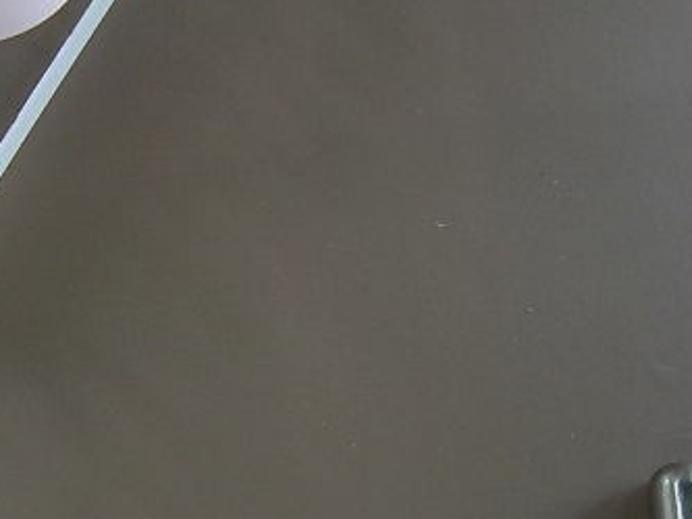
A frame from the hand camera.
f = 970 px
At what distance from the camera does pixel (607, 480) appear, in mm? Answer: Its depth is about 375 millimeters.
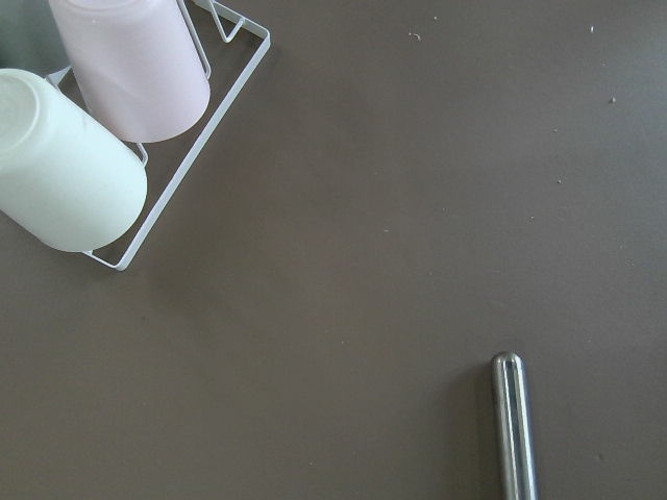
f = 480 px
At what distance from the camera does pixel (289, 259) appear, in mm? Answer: Its depth is about 380 millimeters.
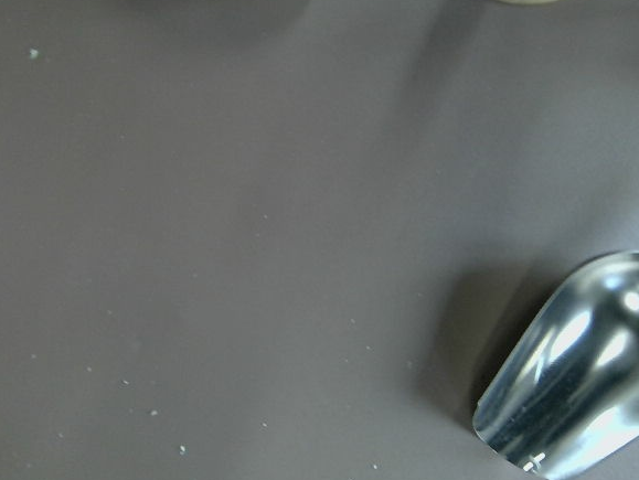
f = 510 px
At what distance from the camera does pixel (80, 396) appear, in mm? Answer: Its depth is about 298 millimeters.
